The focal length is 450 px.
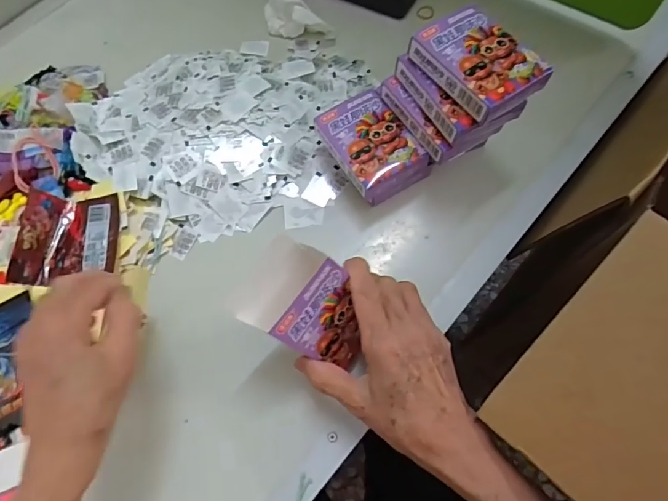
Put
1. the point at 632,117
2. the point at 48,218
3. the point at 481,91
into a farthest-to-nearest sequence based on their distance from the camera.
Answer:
the point at 632,117, the point at 48,218, the point at 481,91

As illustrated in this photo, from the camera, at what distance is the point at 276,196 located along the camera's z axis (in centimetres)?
43.7

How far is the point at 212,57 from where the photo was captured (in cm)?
48.2

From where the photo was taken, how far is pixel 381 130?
1.341 ft

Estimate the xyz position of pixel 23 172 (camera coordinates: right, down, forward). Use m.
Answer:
(-0.294, -0.074, 0.418)

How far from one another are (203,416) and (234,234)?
0.527 feet

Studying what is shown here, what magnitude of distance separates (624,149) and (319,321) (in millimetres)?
292

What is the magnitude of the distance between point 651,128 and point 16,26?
0.690 m

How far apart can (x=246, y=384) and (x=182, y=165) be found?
8.32 inches

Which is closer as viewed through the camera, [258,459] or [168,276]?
[258,459]

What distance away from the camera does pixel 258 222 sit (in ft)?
1.406

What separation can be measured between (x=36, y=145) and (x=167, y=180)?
136 mm

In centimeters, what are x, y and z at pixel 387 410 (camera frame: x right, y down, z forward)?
(3.4, 10.2, 29.4)

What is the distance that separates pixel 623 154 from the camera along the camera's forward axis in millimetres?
379

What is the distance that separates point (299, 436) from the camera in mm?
356

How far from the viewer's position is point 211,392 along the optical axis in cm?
37.1

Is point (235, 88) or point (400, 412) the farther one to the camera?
point (235, 88)

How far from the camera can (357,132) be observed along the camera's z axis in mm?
409

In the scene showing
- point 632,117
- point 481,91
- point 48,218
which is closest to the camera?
point 481,91

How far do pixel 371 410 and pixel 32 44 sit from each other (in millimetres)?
581

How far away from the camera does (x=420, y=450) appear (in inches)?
11.29

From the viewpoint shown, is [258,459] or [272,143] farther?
[272,143]

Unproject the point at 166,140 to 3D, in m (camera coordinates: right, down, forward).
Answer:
(-0.163, -0.107, 0.433)
